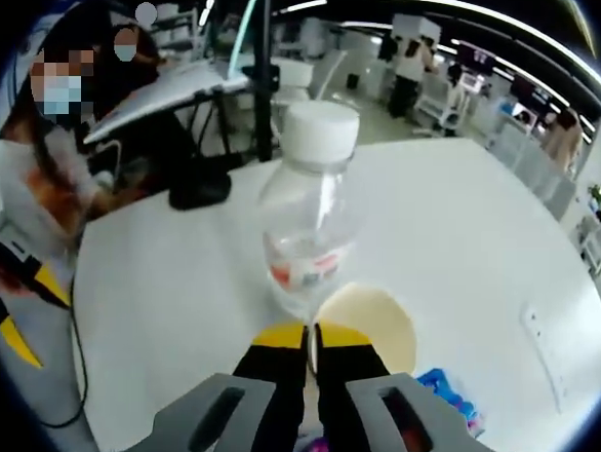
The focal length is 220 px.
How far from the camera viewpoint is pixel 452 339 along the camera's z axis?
0.559 feet

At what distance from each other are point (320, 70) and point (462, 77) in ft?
7.58

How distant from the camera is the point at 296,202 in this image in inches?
3.97

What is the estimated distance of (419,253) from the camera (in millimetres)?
249

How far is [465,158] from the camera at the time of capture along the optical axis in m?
0.47

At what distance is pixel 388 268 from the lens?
9.18 inches

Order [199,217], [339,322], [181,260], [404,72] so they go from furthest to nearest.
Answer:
[404,72], [199,217], [181,260], [339,322]

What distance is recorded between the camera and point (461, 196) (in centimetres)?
34.2

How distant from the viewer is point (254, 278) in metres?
0.22

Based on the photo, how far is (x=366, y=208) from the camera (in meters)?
0.30

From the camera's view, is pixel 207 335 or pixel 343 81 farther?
pixel 343 81

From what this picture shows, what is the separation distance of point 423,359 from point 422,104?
9.557 ft

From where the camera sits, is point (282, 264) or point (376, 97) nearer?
point (282, 264)

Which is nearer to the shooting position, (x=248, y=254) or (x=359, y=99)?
(x=248, y=254)

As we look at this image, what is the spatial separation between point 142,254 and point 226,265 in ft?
0.40

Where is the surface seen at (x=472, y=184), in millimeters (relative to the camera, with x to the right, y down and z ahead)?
(396, -96, 381)

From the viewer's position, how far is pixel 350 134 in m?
0.08

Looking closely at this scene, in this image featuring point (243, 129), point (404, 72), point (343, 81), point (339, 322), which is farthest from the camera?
point (343, 81)

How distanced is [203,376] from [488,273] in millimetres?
377

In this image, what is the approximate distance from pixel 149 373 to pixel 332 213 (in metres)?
0.22

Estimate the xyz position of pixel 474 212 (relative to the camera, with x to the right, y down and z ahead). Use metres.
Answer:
(0.328, -0.026, 0.315)

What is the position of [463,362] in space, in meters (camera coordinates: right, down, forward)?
(0.175, 0.148, 0.150)

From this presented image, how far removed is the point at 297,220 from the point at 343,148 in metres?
0.04
